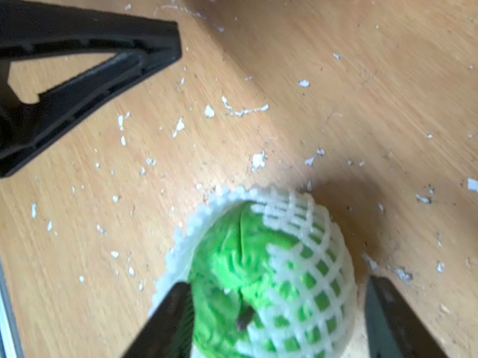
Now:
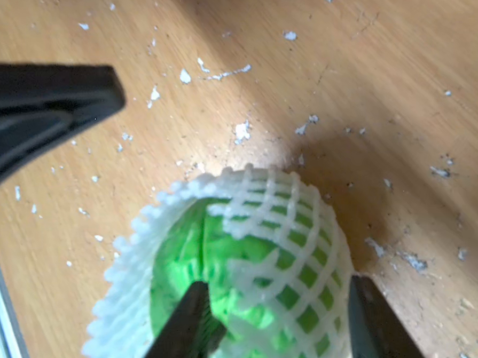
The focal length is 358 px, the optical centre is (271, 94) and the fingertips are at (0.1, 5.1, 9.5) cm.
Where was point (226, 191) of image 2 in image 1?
[262, 197]
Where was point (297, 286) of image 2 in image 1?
[314, 273]
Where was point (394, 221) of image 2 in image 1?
[386, 239]
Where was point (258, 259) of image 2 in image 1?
[287, 247]
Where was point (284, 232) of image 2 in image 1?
[305, 232]
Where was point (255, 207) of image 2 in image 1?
[283, 212]
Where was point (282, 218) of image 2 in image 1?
[303, 222]
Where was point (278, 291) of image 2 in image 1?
[301, 274]
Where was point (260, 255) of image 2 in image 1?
[289, 245]
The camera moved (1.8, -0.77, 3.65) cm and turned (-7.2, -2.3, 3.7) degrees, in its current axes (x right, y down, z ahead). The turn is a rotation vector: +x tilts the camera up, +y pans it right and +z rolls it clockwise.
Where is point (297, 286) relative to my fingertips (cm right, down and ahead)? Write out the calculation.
Same point in image 1: (314, 273)
Lens distortion: small
With the camera's turn undone = (314, 273) rotated by (7.2, 2.3, -3.7) degrees = (336, 217)
Parallax in y = 217 - 286 = -69 px
Pixels from centre = 217 - 94 = 123 px
Depth = (focal length * move down - pixels from centre * move ahead) / parallax = (358 * (-0.77) - 123 * 3.65) / (-69) = (-275.66 - 448.95) / (-69) = -724.61 / (-69) = 10.5 cm
Right of the camera ~ 0.7 cm
Down from the camera ~ 5.2 cm
From the fingertips = (right, down, depth) - fingertips = (0.7, 5.2, 10.5) - (0.1, 5.1, 9.5) = (0.6, 0.1, 1.0) cm
Would the fingertips close on that exact spot? maybe
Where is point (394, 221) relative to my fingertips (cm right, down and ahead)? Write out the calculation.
Same point in image 1: (386, 239)
Lens distortion: small
With the camera's turn undone = (386, 239) rotated by (7.2, 2.3, -3.7) degrees = (405, 183)
Parallax in y = 183 - 221 = -38 px
Pixels from centre = 183 - 94 = 89 px
Depth = (focal length * move down - pixels from centre * move ahead) / parallax = (358 * (-0.77) - 89 * 3.65) / (-38) = (-275.66 - 324.85) / (-38) = -600.51 / (-38) = 15.8 cm
Right of the camera ~ 5.4 cm
Down from the camera ~ 5.2 cm
From the fingertips = (right, down, depth) - fingertips = (5.4, 5.2, 15.8) - (0.1, 5.1, 9.5) = (5.3, 0.1, 6.3) cm
Would the fingertips close on that exact spot? no
